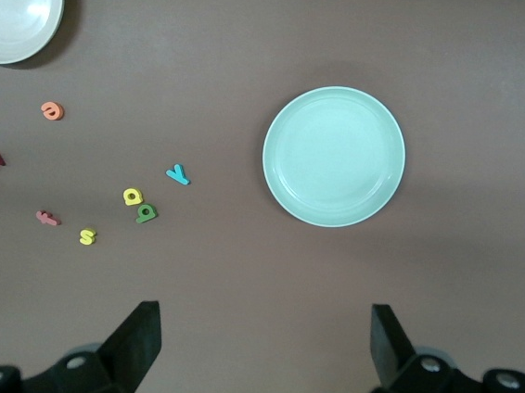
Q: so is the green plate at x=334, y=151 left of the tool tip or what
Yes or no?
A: No
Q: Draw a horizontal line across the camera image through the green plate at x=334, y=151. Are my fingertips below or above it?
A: Below
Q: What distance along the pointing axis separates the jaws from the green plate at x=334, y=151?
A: 36.4 centimeters
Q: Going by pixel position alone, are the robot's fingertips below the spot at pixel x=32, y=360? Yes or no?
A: No
